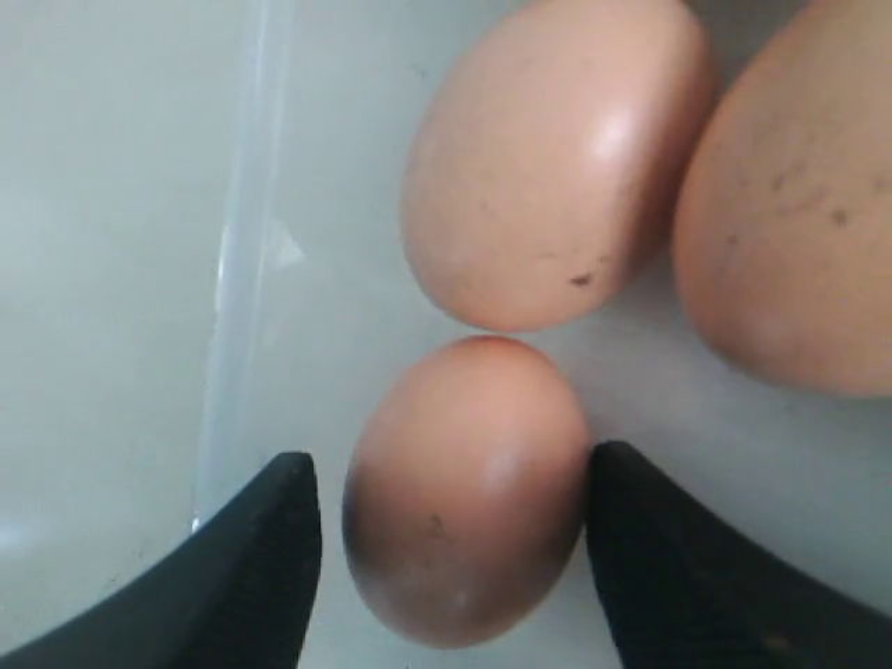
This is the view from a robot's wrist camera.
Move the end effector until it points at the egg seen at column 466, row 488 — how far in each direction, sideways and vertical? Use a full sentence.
Along its own axes, the gripper should go toward the egg seen at column 466, row 488 by 1mm to the right and 15mm up.
